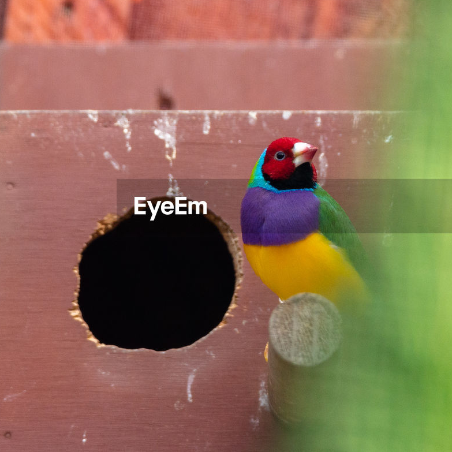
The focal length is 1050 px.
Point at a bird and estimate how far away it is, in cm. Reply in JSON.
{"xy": [299, 227], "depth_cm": 51.2}
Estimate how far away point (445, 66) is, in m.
0.24
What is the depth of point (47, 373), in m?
0.49
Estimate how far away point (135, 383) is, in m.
0.49
